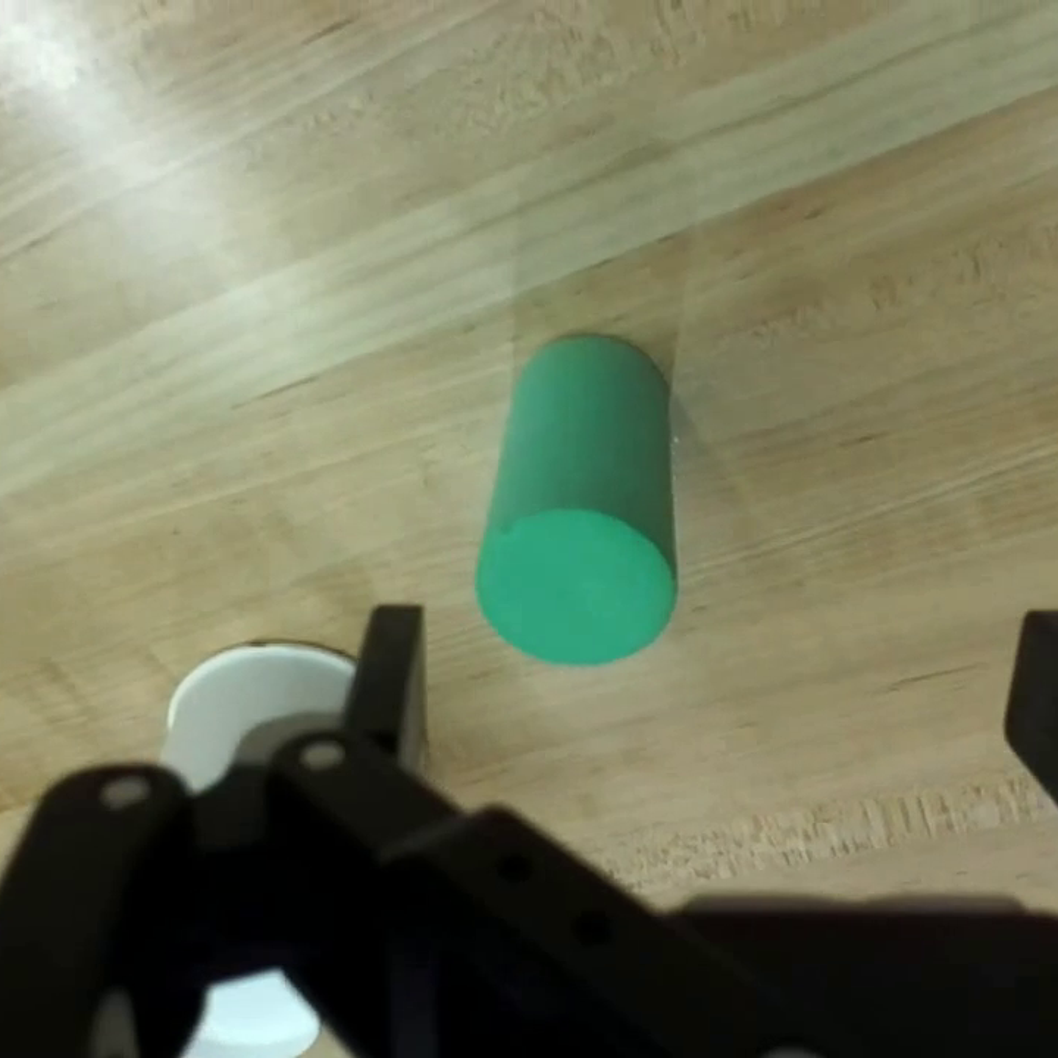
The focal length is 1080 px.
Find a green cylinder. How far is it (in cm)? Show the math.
Pixel: (581, 516)
Edge pixels: (488, 498), (675, 498)
Span in pixels = 675 - 488 = 187 px
Physical span ~ 3.6 cm
Depth = focal length * physical span / span in pixels = 1080 * 3.6 / 187 = 20.8 cm
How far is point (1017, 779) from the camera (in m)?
0.322
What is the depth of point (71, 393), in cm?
28.4
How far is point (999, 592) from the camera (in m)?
0.289
